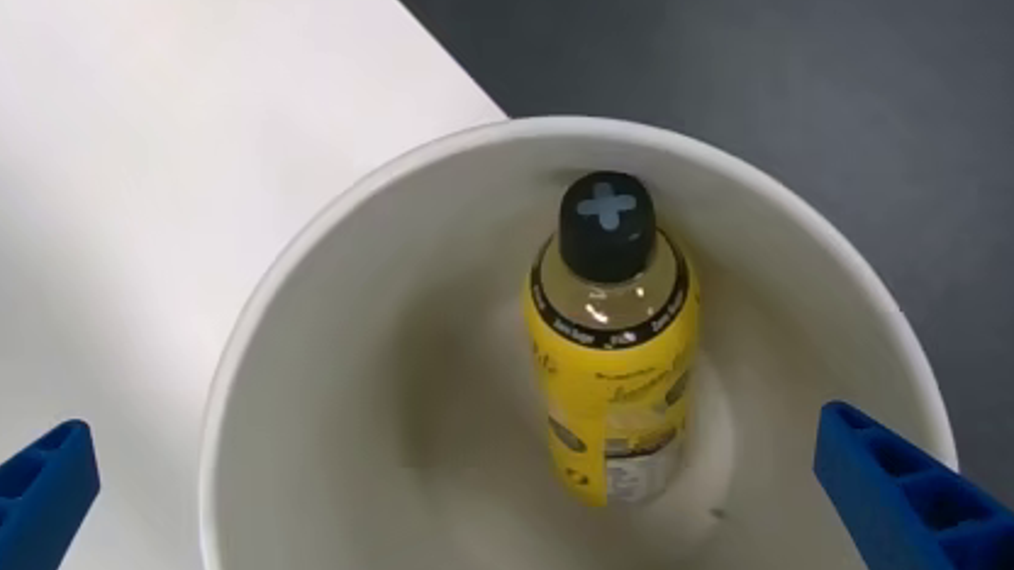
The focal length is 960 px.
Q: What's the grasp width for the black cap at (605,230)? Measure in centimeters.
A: Around 2.9 cm across.
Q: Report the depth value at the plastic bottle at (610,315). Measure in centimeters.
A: I'd say 30.9 cm.
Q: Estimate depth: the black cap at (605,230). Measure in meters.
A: 0.286 m from the camera.
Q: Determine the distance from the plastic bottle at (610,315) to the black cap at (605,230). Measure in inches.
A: Estimated: 1.5 in.
